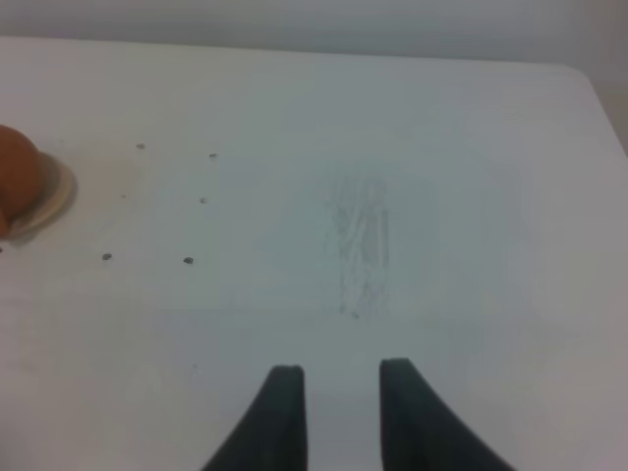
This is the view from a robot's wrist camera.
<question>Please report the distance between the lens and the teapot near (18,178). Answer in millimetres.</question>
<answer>Looks like 474 millimetres.</answer>
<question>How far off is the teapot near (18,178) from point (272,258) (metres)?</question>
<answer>That's roughly 0.209 metres.</answer>
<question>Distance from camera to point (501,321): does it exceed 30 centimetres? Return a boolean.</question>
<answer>True</answer>
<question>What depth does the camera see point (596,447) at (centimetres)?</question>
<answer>That's 38.4 centimetres.</answer>
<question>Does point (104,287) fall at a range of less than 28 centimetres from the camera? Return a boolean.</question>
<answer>False</answer>
